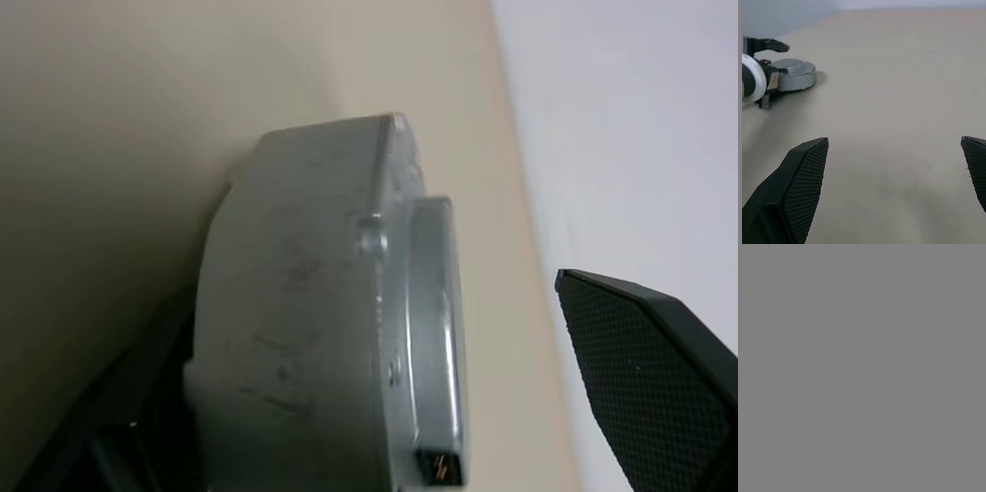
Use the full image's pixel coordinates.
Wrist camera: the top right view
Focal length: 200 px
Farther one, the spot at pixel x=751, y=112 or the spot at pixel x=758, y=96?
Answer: spot at pixel x=751, y=112
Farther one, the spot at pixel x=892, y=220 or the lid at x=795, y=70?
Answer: lid at x=795, y=70
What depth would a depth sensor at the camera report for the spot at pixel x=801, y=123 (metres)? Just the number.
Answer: 0.294
